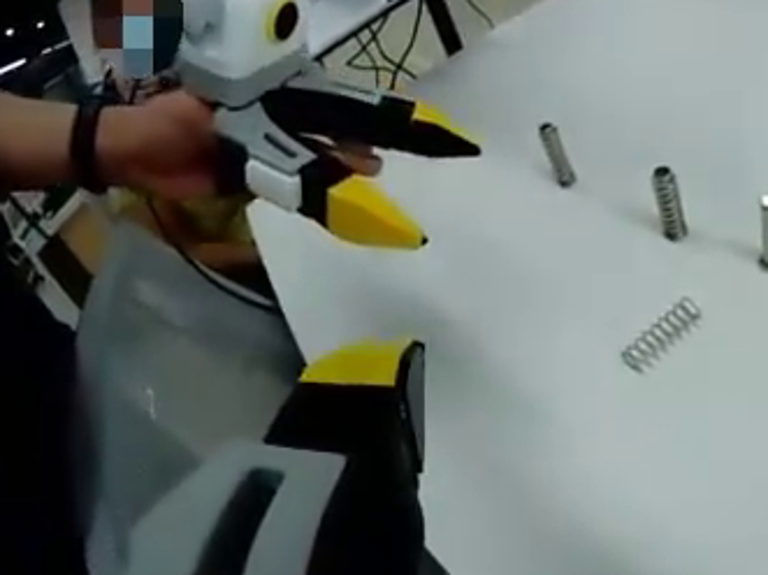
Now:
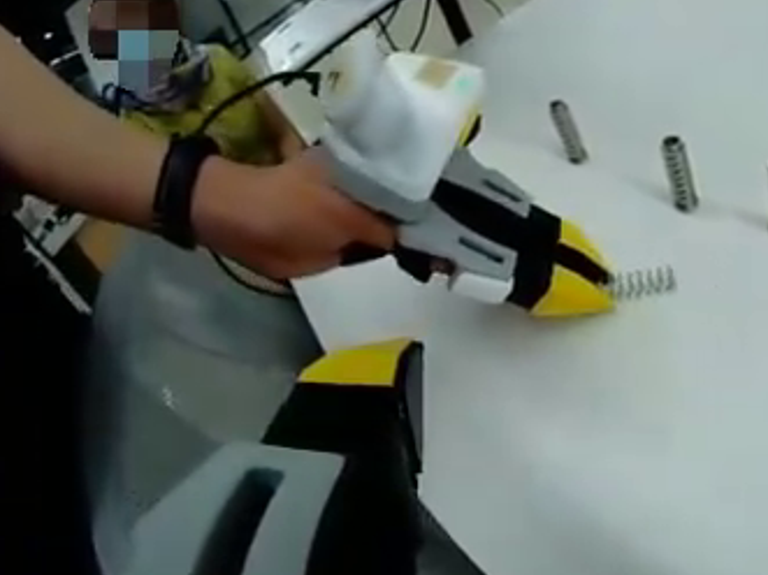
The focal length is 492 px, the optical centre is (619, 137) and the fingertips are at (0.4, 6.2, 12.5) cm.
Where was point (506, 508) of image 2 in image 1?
[500, 525]
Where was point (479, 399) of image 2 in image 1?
[472, 418]
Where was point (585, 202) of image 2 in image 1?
[573, 227]
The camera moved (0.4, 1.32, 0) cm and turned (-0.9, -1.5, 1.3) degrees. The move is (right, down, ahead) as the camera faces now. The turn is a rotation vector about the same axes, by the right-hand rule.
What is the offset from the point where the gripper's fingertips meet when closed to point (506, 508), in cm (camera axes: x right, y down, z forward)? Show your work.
Match in image 1: (500, 525)
Lens distortion: too large to triangulate
Depth by eye ≈ 19.7 cm
Right of the camera ≈ -5.9 cm
Down from the camera ≈ 19.3 cm
From the fingertips = (right, down, depth) − fingertips = (-5.9, 19.3, 19.7) − (0.4, 6.2, 12.5) = (-6.3, 13.1, 7.2) cm
Would the fingertips close on that exact spot? no
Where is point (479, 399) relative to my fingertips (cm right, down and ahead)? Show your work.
Match in image 1: (472, 418)
Lens distortion: too large to triangulate
Depth by eye ≈ 25.7 cm
Right of the camera ≈ -8.5 cm
Down from the camera ≈ 15.8 cm
From the fingertips = (right, down, depth) − fingertips = (-8.5, 15.8, 25.7) − (0.4, 6.2, 12.5) = (-8.9, 9.6, 13.2) cm
Would the fingertips close on that exact spot? no
